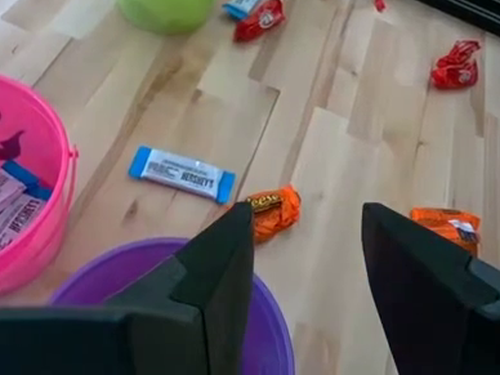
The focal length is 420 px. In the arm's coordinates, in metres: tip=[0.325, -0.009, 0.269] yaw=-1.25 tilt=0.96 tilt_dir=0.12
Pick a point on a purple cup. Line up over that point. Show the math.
Purple cup: pixel (126, 263)
Where the gripper would land: (192, 353)
Gap right in the image ≈ -0.055 m
Gap up in the image ≈ 0.036 m
Image right, in the arm's axes = (cos(yaw), sin(yaw)) = (cos(-1.25), sin(-1.25)) = (0.315, -0.949)
Image up, in the arm's axes = (-sin(yaw), cos(yaw)) = (0.949, 0.315)
Move = gap right × image right + gap up × image up = -0.055 × (0.315, -0.949) + 0.036 × (0.949, 0.315) = (0.017, 0.064) m
Target = tip + move = (0.325, -0.009) + (0.017, 0.064) = (0.342, 0.055) m
Length of the move = √(0.017² + 0.064²) = 0.066 m
Lined up before moving (within 0.02 m)? 0.066 ≥ 0.02, so no
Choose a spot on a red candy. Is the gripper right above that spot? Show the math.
Red candy: pixel (266, 18)
Where the gripper would land: (192, 353)
Gap right in the image ≈ 0.050 m
Gap up in the image ≈ 0.372 m
Image right, in the arm's axes = (cos(yaw), sin(yaw)) = (cos(-1.25), sin(-1.25)) = (0.315, -0.949)
Image up, in the arm's axes = (-sin(yaw), cos(yaw)) = (0.949, 0.315)
Move = gap right × image right + gap up × image up = 0.050 × (0.315, -0.949) + 0.372 × (0.949, 0.315) = (0.369, 0.070) m
Target = tip + move = (0.325, -0.009) + (0.369, 0.070) = (0.694, 0.061) m
Length of the move = √(0.369² + 0.070²) = 0.376 m
Lined up (within 0.02 m)? 0.376 ≥ 0.02, so no
